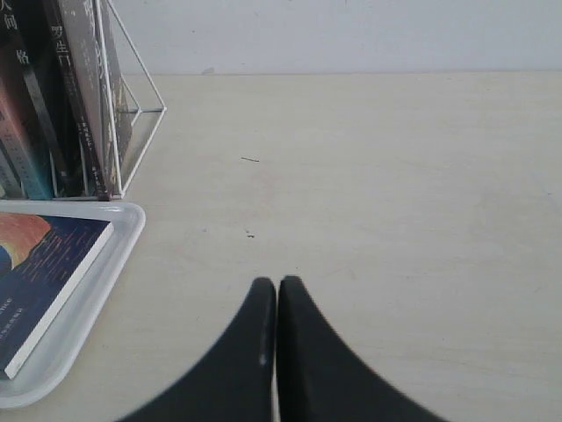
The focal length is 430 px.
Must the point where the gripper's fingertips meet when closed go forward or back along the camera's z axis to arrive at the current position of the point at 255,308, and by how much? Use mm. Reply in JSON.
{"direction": "back", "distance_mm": 23}

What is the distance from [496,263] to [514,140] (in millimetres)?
192

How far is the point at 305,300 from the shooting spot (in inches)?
4.02

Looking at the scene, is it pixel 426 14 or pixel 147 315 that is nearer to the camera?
pixel 147 315

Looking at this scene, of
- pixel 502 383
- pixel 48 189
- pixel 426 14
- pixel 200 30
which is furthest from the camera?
pixel 200 30

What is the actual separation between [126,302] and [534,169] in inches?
15.50

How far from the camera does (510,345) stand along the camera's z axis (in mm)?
282

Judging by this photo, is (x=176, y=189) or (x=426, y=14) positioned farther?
(x=426, y=14)

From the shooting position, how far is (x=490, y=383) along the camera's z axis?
264 millimetres

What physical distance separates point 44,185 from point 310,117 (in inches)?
12.05

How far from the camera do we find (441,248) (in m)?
0.35

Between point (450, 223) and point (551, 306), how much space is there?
0.321 feet

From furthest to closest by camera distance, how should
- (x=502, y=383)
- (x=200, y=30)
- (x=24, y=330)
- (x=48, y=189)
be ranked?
(x=200, y=30) → (x=48, y=189) → (x=24, y=330) → (x=502, y=383)

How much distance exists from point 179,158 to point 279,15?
0.866ft

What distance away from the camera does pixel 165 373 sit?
28.5cm

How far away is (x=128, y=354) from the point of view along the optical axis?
0.975 feet

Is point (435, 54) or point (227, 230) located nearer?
point (227, 230)

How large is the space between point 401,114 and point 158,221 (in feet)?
1.04

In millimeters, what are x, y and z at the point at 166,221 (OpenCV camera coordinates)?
(-106, 27, 406)

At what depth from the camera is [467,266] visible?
33.7 cm

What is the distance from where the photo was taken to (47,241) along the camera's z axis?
0.37m

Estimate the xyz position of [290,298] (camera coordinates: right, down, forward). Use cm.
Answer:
(0.3, 2.5, 10.2)

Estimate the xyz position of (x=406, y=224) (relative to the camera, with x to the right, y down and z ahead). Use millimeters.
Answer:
(110, 28, 378)

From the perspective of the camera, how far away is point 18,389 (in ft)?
0.92

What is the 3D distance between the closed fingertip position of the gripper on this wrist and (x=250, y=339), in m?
0.04

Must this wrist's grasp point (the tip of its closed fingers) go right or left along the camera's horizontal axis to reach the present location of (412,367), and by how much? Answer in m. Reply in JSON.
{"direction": "right", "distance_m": 0.084}

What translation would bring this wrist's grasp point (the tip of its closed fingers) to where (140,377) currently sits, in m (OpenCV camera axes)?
(-0.090, 0.088, 0.164)
